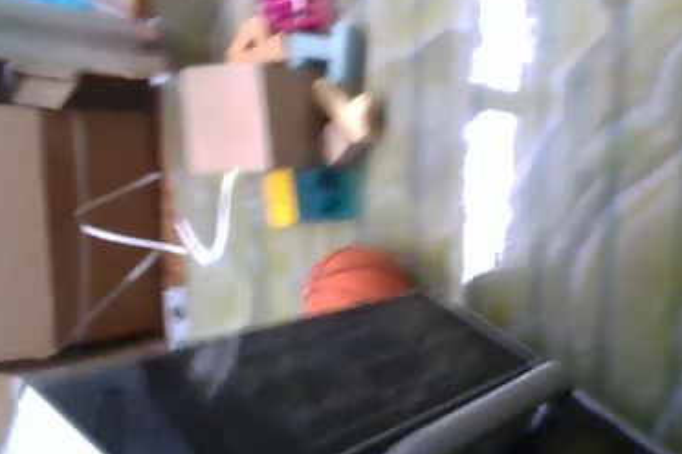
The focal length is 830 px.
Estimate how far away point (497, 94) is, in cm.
45.7
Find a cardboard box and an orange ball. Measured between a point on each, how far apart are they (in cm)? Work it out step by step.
Cardboard box: at (48, 295), depth: about 161.6 cm
Orange ball: at (358, 277), depth: about 46.3 cm
Offset in the image plane: about 74.7 cm
Depth offset = 161.6 - 46.3 = 115.3 cm
Total distance = sqrt(offset in the image plane^2 + depth offset^2) = sqrt(74.7^2 + 115.3^2) = 137.4 cm
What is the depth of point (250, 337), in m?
0.342
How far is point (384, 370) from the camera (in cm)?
36.2
